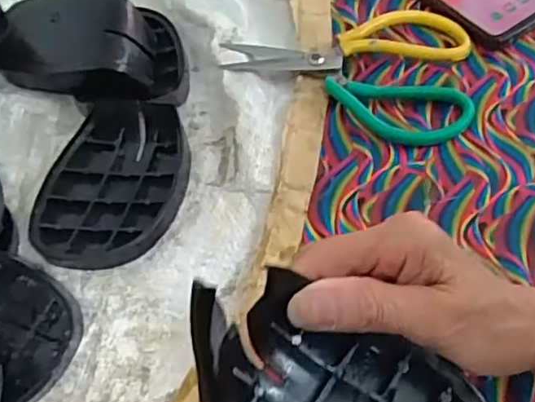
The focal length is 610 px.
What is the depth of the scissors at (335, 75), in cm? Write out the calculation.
Edges: (221, 65), (470, 54)
Actual span across the line of sight: about 18.8 cm
Span in pixels = sqrt((470 - 221)^2 + (65 - 54)^2) = 249 px
Distance from the camera = focal length * actual span / span in pixels = 610 * 18.8 / 249 = 46.1 cm
